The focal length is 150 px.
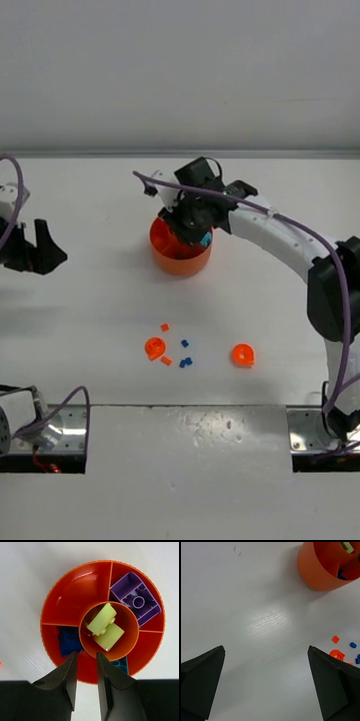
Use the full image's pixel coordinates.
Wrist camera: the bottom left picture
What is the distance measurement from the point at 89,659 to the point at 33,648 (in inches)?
4.30

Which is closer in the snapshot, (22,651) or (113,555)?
(113,555)

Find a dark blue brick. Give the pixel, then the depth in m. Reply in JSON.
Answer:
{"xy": [67, 640], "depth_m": 0.211}

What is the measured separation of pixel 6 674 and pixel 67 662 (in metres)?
0.22

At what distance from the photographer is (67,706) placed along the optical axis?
0.08 meters

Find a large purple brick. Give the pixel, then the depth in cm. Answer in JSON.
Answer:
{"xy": [136, 599], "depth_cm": 16.7}

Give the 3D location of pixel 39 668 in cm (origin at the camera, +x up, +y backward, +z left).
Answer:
(-7.0, -27.4, 9.4)

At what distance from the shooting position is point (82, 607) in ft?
0.80

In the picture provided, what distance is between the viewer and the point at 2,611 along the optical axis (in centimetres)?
24.8

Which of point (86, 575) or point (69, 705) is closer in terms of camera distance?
point (69, 705)

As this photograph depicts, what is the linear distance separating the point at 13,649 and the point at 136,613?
0.722 feet

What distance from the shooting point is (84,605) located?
242mm

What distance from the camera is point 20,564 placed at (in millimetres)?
235

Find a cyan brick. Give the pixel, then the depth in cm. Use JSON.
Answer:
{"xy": [120, 663], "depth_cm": 18.4}

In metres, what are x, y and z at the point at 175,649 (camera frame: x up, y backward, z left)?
(-0.036, -0.291, -0.173)

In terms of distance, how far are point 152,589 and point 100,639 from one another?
84 mm

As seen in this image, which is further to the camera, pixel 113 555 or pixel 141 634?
pixel 113 555

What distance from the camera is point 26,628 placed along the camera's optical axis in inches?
10.12

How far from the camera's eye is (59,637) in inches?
8.54

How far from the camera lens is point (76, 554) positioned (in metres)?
0.24
